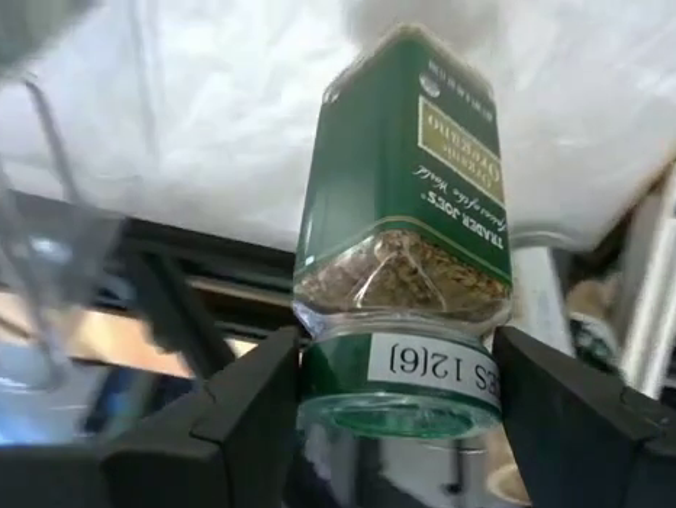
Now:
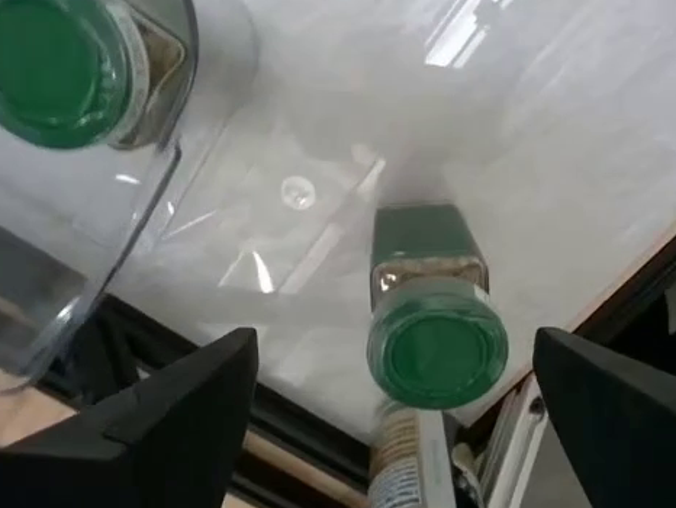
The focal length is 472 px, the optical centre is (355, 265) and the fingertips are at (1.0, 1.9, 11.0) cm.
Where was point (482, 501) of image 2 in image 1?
[617, 348]
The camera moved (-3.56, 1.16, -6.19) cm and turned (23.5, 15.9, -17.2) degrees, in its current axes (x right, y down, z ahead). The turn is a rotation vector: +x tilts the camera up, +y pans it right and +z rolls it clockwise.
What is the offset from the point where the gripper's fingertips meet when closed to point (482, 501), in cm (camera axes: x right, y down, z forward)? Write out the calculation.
Same point in image 1: (617, 348)
Lens distortion: small
Corrected for the turn = (617, 348) rotated by (-23.5, -15.9, 17.2) degrees = (431, 619)
Parallax in y = 619 − 501 = 118 px
Pixels from centre = 619 − 265 = 354 px
Depth = (focal length × move down − pixels from centre × move ahead) / parallax = (472 × 1.16 − 354 × (-6.19)) / 118 = (547.52 − (-2191.26)) / 118 = 2738.78 / 118 = 23.2 cm
Right of the camera = (x − centre x) × depth / focal length = (482 − 355) × 23.2 / 472 = 6.2 cm
Down from the camera = (y − centre y) × depth / focal length = (501 − 265) × 23.2 / 472 = 11.6 cm
From the fingertips = (right, down, depth) − fingertips = (6.2, 11.6, 23.2) − (1.0, 1.9, 11.0) = (5.2, 9.7, 12.2) cm
Between the fingers? no
